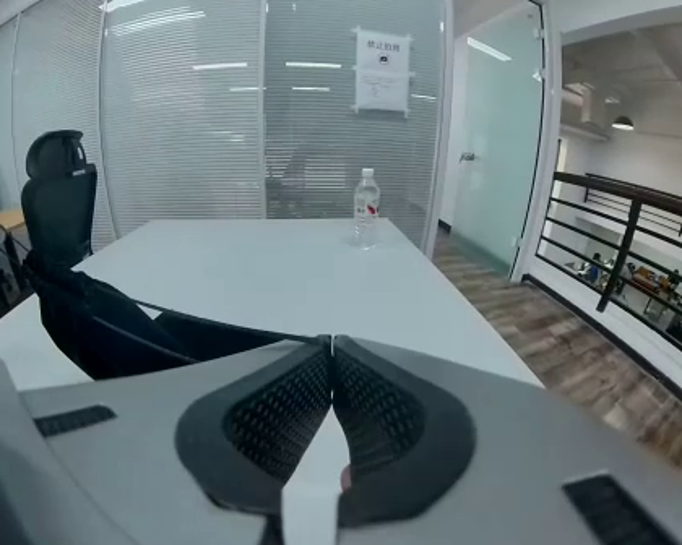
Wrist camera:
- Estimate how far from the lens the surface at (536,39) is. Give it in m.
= 0.959
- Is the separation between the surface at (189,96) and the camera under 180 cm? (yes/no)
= yes
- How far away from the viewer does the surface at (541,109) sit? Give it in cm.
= 120.0
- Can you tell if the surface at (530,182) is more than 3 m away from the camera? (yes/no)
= no
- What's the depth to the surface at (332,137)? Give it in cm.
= 118.9
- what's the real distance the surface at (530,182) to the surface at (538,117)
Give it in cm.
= 49.0
